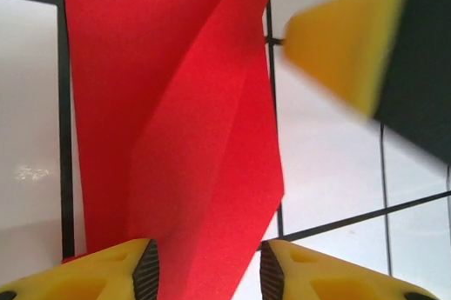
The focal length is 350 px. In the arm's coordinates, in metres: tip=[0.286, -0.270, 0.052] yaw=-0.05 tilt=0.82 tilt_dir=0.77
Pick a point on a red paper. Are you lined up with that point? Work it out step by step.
Red paper: pixel (180, 157)
Going straight down, the gripper lands at: (144, 232)
Error right in the picture ≈ 0.014 m
Error up in the picture ≈ 0.028 m
Picture right, in the arm's axes = (cos(yaw), sin(yaw)) = (cos(-0.05), sin(-0.05)) = (0.999, -0.050)
Picture up, in the arm's axes = (-sin(yaw), cos(yaw)) = (0.050, 0.999)
Move = error right * picture right + error up * picture up = 0.014 * (0.999, -0.050) + 0.028 * (0.050, 0.999) = (0.015, 0.027) m
Goal = tip + move = (0.286, -0.270) + (0.015, 0.027) = (0.301, -0.243) m
Length of the move = sqrt(0.015^2 + 0.027^2) = 0.031 m
Lined up (within 0.02 m)? 0.031 >= 0.02, so no
